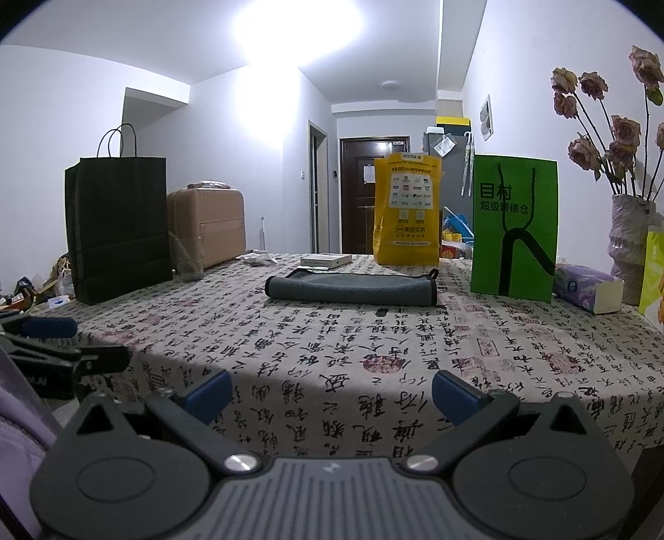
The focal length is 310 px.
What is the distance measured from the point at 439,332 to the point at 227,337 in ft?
0.90

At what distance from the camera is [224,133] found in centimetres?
300.3

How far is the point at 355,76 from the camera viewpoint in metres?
3.26

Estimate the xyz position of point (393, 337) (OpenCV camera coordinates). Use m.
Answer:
(0.072, 0.046, 0.374)

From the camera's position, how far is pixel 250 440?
1.007 ft

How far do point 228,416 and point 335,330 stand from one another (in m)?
0.17

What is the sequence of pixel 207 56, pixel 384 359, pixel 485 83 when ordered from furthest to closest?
1. pixel 207 56
2. pixel 485 83
3. pixel 384 359

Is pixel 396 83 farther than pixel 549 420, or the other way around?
pixel 396 83

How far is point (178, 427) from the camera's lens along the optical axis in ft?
0.21

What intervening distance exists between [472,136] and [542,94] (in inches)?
83.42

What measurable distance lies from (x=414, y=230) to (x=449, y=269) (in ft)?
0.46

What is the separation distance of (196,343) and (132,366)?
10.2 centimetres

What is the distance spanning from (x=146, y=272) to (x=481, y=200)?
756 millimetres

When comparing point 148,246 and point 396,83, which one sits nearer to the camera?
point 148,246

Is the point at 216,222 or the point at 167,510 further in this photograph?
the point at 216,222

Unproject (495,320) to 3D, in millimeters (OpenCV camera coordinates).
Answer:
(237, 30, 411)

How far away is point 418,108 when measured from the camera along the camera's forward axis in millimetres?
4053

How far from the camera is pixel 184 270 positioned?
709 mm

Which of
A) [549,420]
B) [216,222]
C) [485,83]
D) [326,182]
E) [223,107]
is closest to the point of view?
[549,420]

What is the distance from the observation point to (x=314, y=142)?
397.8 centimetres

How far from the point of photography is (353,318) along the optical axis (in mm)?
438

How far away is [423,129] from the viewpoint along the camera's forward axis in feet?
14.03

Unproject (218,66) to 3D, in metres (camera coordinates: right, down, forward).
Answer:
(-1.347, -2.719, 2.648)
